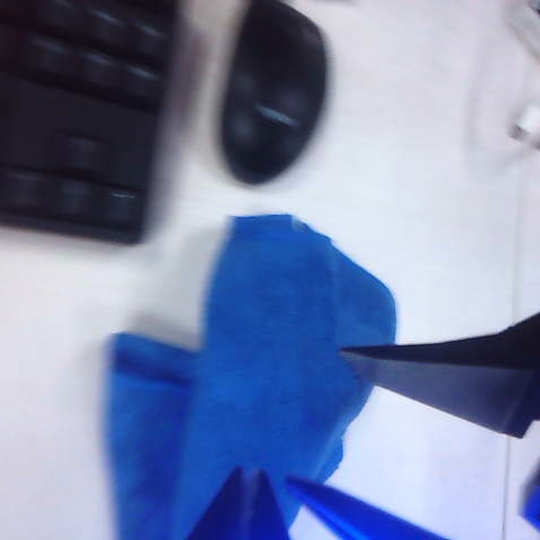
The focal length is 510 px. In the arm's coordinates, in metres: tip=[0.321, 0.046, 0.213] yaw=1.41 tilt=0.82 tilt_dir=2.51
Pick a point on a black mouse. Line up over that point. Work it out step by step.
Black mouse: pixel (278, 75)
Spot straight below the gripper: (121, 413)
Error right in the image ≈ 0.065 m
Error up in the image ≈ 0.183 m
Image right, in the arm's axes = (cos(yaw), sin(yaw)) = (cos(1.41), sin(1.41)) = (0.160, 0.987)
Image up, in the arm's axes = (-sin(yaw), cos(yaw)) = (-0.987, 0.160)
Move = error right × image right + error up × image up = 0.065 × (0.160, 0.987) + 0.183 × (-0.987, 0.160) = (-0.170, 0.093) m
New position = tip + move = (0.321, 0.046) + (-0.170, 0.093) = (0.151, 0.139) m
Distance to move = √((-0.170)² + 0.093²) = 0.194 m
Lined up before moving (within 0.02 m)? 0.194 ≥ 0.02, so no
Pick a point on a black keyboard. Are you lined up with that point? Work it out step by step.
Black keyboard: pixel (47, 87)
Spot straight below the gripper: (121, 413)
Error right in the image ≈ -0.048 m
Error up in the image ≈ 0.143 m
Image right, in the arm's axes = (cos(yaw), sin(yaw)) = (cos(1.41), sin(1.41)) = (0.160, 0.987)
Image up, in the arm's axes = (-sin(yaw), cos(yaw)) = (-0.987, 0.160)
Move = error right × image right + error up × image up = -0.048 × (0.160, 0.987) + 0.143 × (-0.987, 0.160) = (-0.149, -0.024) m
New position = tip + move = (0.321, 0.046) + (-0.149, -0.024) = (0.172, 0.022) m
Distance to move = √((-0.149)² + (-0.024)²) = 0.151 m
Lined up (within 0.02 m)? 0.151 ≥ 0.02, so no
